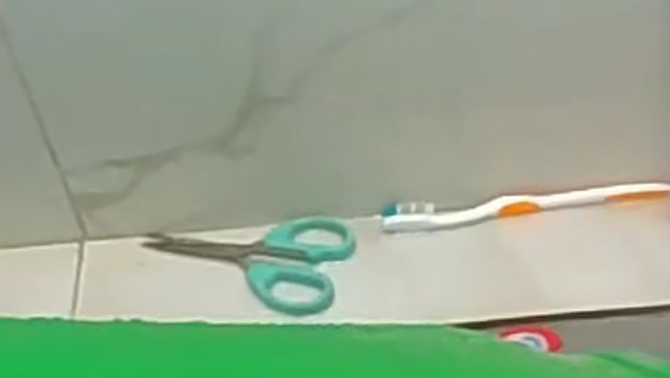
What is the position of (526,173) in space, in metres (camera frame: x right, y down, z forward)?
(0.113, -0.009, 0.693)

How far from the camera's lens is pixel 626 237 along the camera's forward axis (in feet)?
2.249

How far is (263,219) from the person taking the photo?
714 millimetres

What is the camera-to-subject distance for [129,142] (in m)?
0.679

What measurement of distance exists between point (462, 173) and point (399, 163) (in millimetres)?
40

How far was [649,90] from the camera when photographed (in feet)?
2.160

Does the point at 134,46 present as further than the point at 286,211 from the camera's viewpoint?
No

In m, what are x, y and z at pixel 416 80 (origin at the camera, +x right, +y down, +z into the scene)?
(0.045, -0.059, 0.644)

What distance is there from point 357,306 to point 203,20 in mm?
184

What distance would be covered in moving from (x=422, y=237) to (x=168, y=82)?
0.173m

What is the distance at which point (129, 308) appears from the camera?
27.10 inches

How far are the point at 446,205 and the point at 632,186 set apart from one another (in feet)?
0.369

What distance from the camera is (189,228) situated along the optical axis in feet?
2.362

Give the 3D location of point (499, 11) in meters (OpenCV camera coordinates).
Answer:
(0.086, -0.093, 0.611)

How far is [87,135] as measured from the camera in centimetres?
67.6

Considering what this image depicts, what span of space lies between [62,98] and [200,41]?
3.46 inches

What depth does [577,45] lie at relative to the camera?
24.80 inches

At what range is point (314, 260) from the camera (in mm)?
688

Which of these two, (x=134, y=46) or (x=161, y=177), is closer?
(x=134, y=46)

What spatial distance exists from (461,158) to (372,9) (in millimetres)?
123
